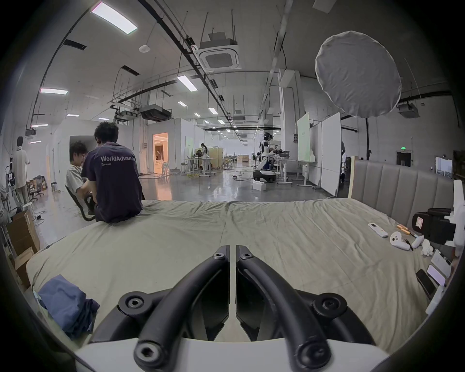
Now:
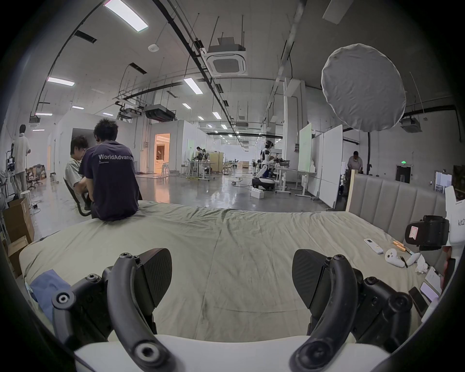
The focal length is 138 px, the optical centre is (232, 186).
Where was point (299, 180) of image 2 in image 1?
[300, 170]
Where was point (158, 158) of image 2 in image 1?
[157, 158]
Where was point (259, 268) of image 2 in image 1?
[266, 257]
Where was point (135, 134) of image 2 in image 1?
[132, 136]
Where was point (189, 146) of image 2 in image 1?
[187, 144]
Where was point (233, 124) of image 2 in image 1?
[230, 119]
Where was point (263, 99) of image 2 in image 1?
[258, 91]
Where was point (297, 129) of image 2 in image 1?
[295, 120]
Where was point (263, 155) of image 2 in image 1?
[263, 147]
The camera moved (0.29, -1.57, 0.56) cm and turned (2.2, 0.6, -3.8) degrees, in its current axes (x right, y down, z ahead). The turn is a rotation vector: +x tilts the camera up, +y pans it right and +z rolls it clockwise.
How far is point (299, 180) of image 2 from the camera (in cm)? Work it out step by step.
Same point in image 1: (300, 170)
Lens distortion: too large to triangulate
Depth by eye ≈ 515.8 cm
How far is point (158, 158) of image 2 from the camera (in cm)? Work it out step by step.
Same point in image 1: (157, 158)
Lens distortion: too large to triangulate
Depth by eye ≈ 668.9 cm
